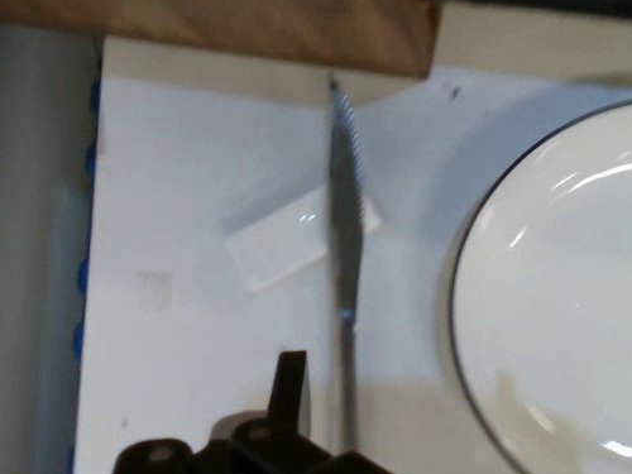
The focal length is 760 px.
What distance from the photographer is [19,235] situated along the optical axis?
0.703 m

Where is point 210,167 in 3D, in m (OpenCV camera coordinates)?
(-0.054, -0.036, 0.395)

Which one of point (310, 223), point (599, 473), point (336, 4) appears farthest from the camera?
point (310, 223)

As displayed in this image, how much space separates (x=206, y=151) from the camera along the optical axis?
1.302 ft

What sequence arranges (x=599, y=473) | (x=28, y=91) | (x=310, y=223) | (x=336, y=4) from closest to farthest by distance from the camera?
(x=336, y=4)
(x=599, y=473)
(x=310, y=223)
(x=28, y=91)

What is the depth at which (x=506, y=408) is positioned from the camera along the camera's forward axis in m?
0.327

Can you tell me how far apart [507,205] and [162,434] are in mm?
203

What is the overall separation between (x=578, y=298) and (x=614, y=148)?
67mm

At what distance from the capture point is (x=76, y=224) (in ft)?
2.421

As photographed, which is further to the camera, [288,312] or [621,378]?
[288,312]

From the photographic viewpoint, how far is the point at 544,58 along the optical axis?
359 mm

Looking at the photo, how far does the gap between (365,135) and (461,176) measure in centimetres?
5.2

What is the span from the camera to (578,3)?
29.2 centimetres

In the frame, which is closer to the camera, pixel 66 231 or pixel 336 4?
pixel 336 4

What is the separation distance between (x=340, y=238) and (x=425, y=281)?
0.045 metres

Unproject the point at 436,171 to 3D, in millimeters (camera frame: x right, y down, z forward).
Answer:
(58, -32, 365)

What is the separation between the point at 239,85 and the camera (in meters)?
0.397

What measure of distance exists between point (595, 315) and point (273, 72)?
0.643 feet

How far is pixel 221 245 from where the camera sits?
389mm

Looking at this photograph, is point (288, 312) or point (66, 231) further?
point (66, 231)

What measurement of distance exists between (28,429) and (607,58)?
56.7 cm

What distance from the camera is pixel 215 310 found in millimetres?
386

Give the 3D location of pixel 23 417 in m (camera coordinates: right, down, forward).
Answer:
(-0.255, 0.158, 0.680)
